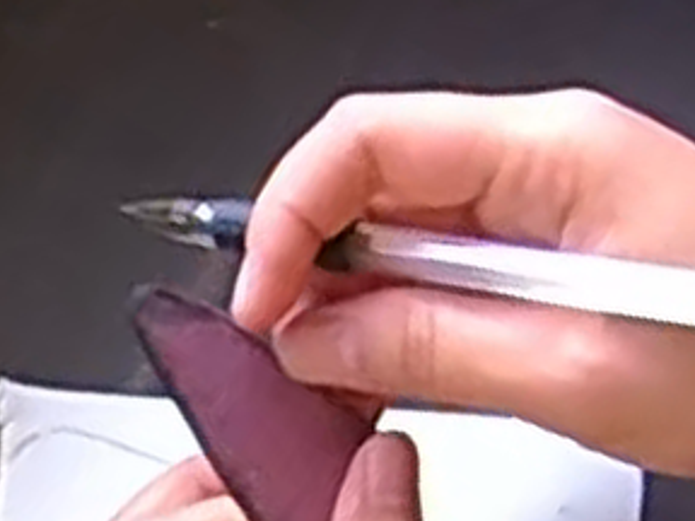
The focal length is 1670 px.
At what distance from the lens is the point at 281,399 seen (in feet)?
1.015

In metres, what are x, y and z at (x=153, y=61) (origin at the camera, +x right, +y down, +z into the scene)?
(-0.051, -0.053, 0.454)

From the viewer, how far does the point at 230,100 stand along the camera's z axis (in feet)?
1.469

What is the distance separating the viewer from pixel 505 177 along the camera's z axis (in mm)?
291

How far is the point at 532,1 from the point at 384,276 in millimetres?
159

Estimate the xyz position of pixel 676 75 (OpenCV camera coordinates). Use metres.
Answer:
(0.084, -0.048, 0.425)

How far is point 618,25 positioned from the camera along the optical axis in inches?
17.06

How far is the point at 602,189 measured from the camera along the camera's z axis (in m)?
0.287

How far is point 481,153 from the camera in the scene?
0.291 meters

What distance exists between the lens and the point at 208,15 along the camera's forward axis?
1.492ft

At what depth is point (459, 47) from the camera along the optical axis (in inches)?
17.35

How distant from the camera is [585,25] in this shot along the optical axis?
43.6 cm

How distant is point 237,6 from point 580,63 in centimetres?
9.3

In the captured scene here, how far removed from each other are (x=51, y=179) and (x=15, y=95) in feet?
0.090

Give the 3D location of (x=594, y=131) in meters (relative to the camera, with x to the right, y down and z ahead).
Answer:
(0.043, -0.023, 0.292)
